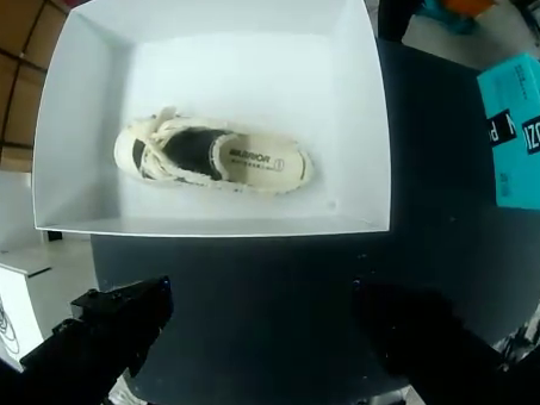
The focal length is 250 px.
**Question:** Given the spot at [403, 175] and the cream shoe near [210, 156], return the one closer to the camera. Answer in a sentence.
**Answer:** In the comparison between the spot at [403, 175] and the cream shoe near [210, 156], the closer to the camera is the cream shoe near [210, 156].

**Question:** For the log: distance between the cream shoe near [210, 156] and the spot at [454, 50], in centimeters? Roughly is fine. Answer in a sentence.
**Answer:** distance from the cream shoe near [210, 156] to the spot at [454, 50] is roughly 185 centimeters

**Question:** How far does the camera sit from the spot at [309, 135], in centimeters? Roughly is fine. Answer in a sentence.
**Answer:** The z-distance from the camera to the spot at [309, 135] is 34 centimeters.

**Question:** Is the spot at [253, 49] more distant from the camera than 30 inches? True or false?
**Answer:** False

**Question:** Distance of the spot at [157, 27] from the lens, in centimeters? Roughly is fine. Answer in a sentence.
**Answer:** From the lens, the spot at [157, 27] is about 29 centimeters away.

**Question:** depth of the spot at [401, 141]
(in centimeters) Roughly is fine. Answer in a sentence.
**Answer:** The estimated depth of the spot at [401, 141] from the camera is 35 centimeters.

